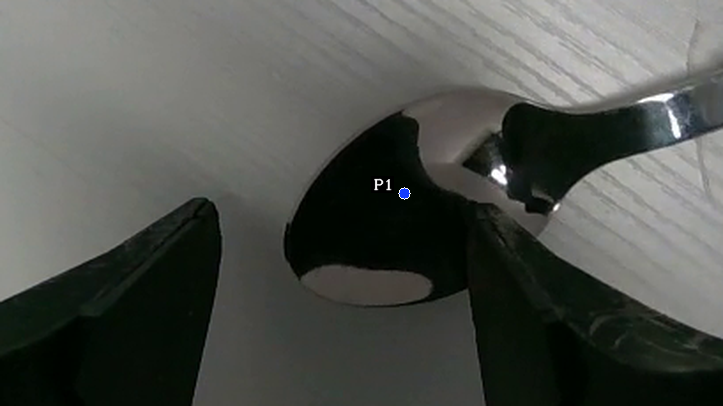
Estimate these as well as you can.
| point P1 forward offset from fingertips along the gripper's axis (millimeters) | 5 |
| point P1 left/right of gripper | right |
